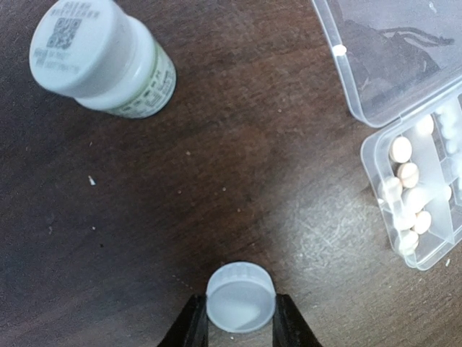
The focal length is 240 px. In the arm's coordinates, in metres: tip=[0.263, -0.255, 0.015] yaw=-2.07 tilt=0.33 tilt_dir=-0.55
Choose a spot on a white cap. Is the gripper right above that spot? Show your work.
White cap: pixel (240, 296)
Spot straight below the gripper: (240, 306)
Error right in the picture: about 0.000 m
Error up in the picture: about 0.009 m
Picture right, in the arm's axes = (cos(yaw), sin(yaw)) = (cos(-2.07), sin(-2.07)) = (-0.479, -0.878)
Picture up, in the arm's axes = (-sin(yaw), cos(yaw)) = (0.878, -0.479)
Move = error right * picture right + error up * picture up = 0.000 * (-0.479, -0.878) + 0.009 * (0.878, -0.479) = (0.008, -0.004) m
Target = tip + move = (0.263, -0.255) + (0.008, -0.004) = (0.271, -0.259) m
Distance to move = sqrt(0.008^2 + (-0.004)^2) = 0.009 m
Lined up (within 0.02 m)? 0.009 < 0.02, so yes
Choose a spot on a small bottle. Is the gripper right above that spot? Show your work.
Small bottle: pixel (102, 58)
Spot straight below the gripper: (240, 306)
Error right in the picture: about -0.029 m
Error up in the picture: about 0.082 m
Picture right, in the arm's axes = (cos(yaw), sin(yaw)) = (cos(-2.07), sin(-2.07)) = (-0.479, -0.878)
Picture up, in the arm's axes = (-sin(yaw), cos(yaw)) = (0.878, -0.479)
Move = error right * picture right + error up * picture up = -0.029 * (-0.479, -0.878) + 0.082 * (0.878, -0.479) = (0.086, -0.014) m
Target = tip + move = (0.263, -0.255) + (0.086, -0.014) = (0.349, -0.269) m
Distance to move = sqrt(0.086^2 + (-0.014)^2) = 0.087 m
Lined up (within 0.02 m)? 0.087 >= 0.02, so no
